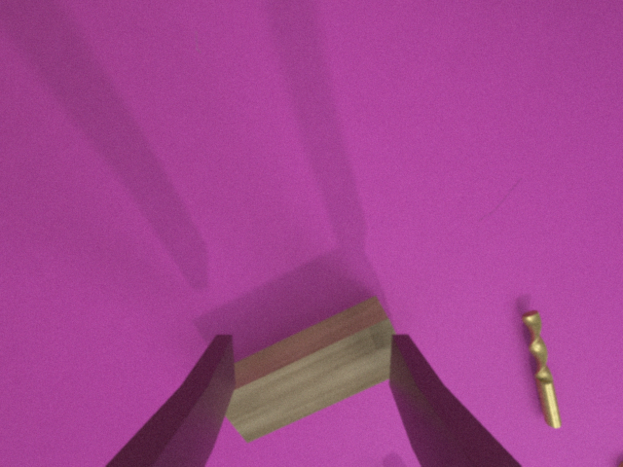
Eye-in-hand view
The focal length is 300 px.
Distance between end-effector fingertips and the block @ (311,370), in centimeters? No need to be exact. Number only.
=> 1
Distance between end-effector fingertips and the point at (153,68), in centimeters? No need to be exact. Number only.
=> 12
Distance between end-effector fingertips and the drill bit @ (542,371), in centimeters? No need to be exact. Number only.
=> 12
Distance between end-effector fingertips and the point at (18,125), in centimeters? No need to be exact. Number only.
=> 14
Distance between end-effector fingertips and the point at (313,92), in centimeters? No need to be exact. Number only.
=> 10
